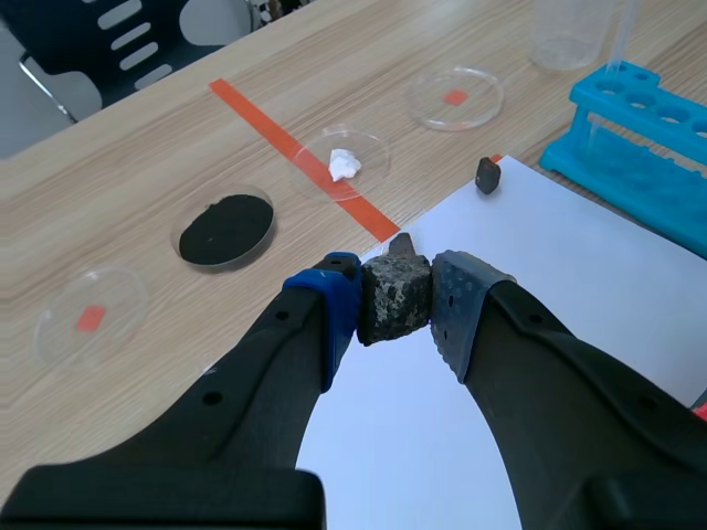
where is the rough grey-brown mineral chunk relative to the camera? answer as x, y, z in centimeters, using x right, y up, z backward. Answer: [1.1, -0.6, -13.7]
